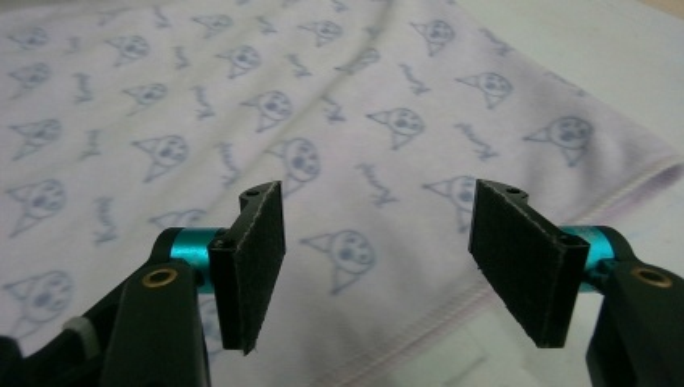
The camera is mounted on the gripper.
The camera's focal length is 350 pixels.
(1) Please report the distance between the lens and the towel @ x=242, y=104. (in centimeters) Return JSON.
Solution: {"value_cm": 20.3}
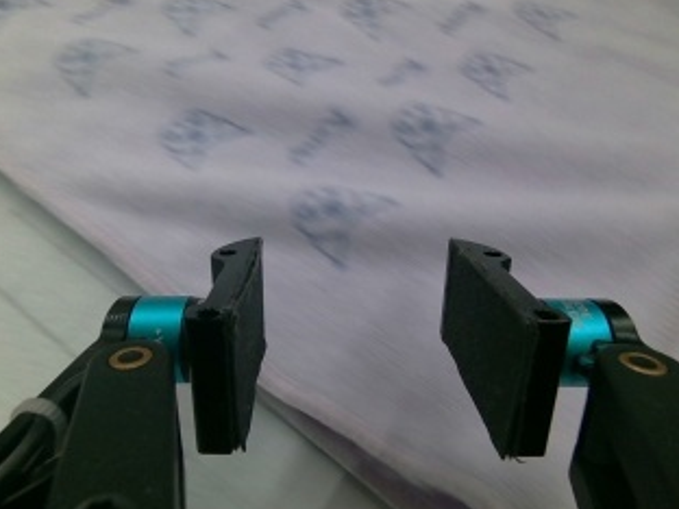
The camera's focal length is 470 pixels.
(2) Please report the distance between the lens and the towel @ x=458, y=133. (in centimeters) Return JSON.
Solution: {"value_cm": 18.9}
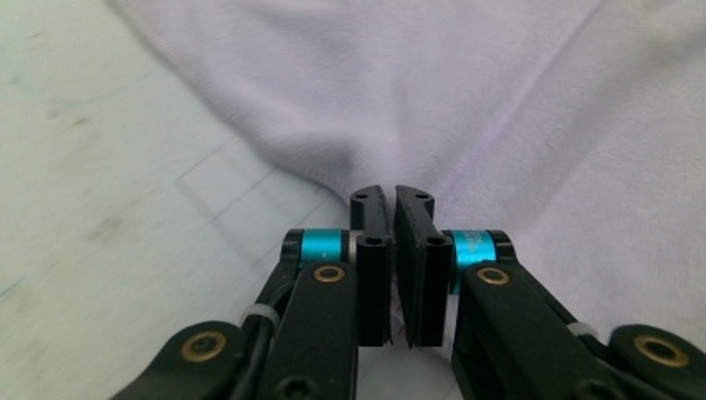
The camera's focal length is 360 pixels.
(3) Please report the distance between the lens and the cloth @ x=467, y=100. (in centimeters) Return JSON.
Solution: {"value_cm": 15.5}
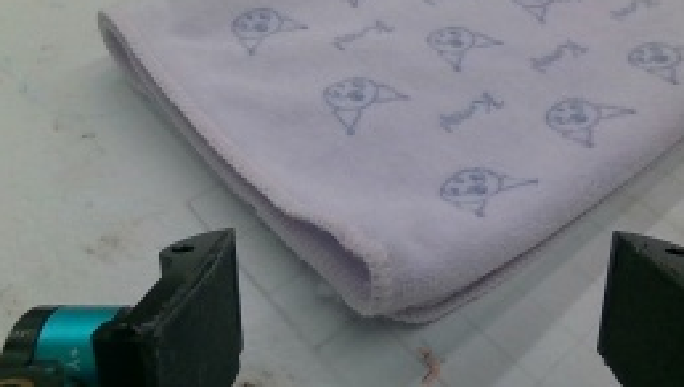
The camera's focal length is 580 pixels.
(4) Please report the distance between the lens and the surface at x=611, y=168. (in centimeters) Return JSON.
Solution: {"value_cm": 18.7}
